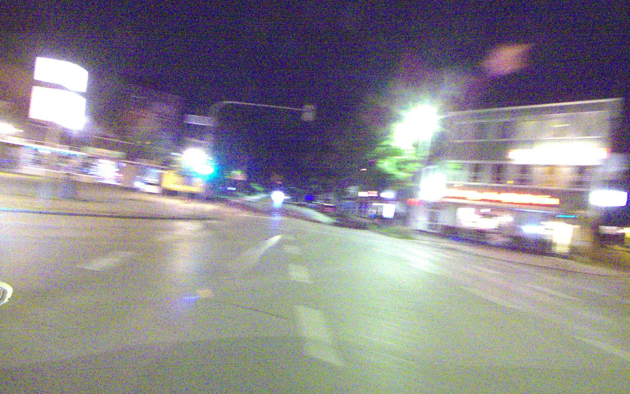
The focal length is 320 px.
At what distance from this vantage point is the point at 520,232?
2481cm

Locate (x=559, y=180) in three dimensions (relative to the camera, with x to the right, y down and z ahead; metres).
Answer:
(19.39, -1.97, 25.80)

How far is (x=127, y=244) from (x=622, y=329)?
1068cm

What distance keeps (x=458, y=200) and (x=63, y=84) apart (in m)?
25.3

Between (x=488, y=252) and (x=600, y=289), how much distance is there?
818 cm

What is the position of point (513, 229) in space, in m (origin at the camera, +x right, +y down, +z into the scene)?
(15.30, 1.75, 25.19)

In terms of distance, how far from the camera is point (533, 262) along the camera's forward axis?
59.2 ft

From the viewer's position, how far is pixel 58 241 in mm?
6514

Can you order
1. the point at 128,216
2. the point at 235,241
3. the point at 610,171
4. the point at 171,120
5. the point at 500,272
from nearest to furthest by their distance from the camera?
1. the point at 235,241
2. the point at 128,216
3. the point at 500,272
4. the point at 610,171
5. the point at 171,120

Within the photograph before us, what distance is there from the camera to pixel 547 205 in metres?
22.3

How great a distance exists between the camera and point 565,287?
449 inches

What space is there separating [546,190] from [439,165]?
27.1 ft

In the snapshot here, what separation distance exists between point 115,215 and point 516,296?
1236 centimetres

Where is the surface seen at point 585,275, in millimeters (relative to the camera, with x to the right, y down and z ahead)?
(13264, 3309, 15945)

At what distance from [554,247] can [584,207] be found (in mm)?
5112

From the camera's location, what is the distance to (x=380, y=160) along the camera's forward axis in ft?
78.4

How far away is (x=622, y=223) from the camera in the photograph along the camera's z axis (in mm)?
26707

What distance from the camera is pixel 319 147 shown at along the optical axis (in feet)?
144

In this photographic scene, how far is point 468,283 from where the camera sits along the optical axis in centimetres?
911

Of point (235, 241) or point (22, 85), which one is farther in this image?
point (22, 85)

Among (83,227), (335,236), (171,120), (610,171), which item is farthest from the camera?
(171,120)

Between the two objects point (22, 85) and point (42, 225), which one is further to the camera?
point (22, 85)

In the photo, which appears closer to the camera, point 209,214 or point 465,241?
point 209,214
